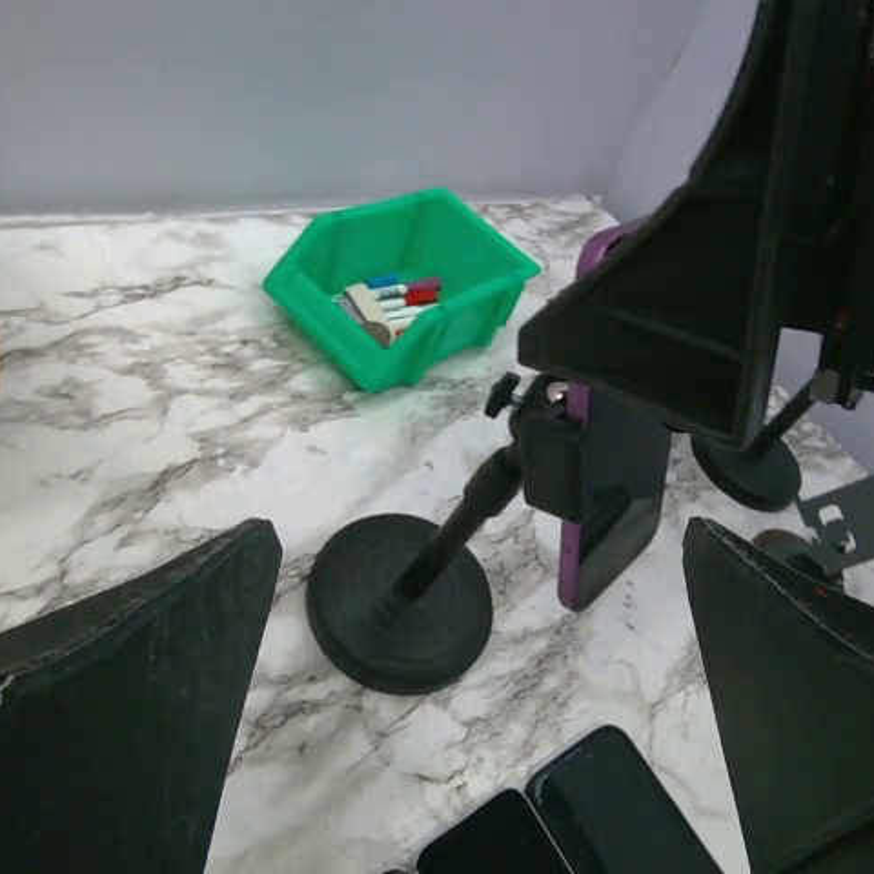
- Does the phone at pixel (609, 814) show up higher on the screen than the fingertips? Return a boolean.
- false
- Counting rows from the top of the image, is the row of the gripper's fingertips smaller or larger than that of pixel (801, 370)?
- larger
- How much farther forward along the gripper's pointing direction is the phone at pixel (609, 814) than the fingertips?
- 1.3 cm
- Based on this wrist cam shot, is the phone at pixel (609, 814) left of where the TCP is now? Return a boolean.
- false
